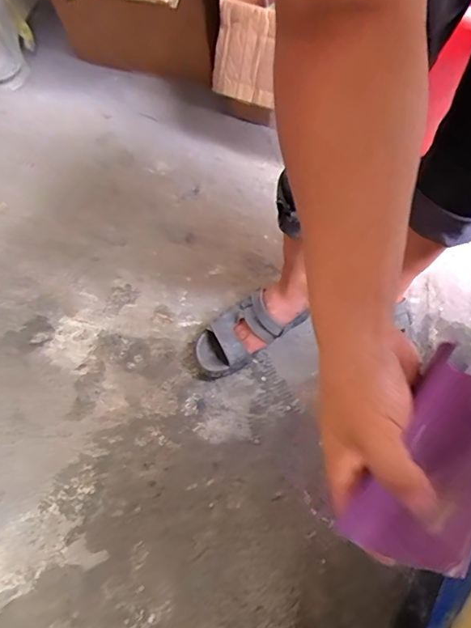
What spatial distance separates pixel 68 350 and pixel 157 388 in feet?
0.636

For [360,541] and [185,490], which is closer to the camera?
[360,541]

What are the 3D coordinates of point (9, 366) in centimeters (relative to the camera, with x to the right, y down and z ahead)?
(-42.2, 10.2, 88.7)

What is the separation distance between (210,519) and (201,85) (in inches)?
41.24

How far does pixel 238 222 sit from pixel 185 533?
2.155ft

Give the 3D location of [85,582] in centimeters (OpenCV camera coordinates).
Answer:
(-22.8, 40.9, 67.9)

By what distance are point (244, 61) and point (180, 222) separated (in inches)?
13.83

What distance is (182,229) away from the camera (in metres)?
1.064

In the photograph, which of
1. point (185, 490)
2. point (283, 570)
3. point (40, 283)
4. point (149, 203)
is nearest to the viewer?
point (283, 570)

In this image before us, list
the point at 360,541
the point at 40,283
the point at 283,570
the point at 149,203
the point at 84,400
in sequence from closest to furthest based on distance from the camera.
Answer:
the point at 360,541 < the point at 283,570 < the point at 84,400 < the point at 40,283 < the point at 149,203

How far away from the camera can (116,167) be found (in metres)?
1.214

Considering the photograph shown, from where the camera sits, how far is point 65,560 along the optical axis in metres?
0.698

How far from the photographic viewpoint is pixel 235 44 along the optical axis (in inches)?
40.09

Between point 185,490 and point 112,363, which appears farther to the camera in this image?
point 112,363

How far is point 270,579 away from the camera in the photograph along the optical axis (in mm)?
665

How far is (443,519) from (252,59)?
3.275 feet

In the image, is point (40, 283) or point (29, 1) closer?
point (40, 283)

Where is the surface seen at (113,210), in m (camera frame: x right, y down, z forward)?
(-0.284, -0.236, 1.141)

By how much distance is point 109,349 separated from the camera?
35.12 inches

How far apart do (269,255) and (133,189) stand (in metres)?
0.380

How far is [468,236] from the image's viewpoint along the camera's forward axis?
71.5 cm

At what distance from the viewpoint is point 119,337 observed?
0.906 metres

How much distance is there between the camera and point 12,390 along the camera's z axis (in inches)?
33.63
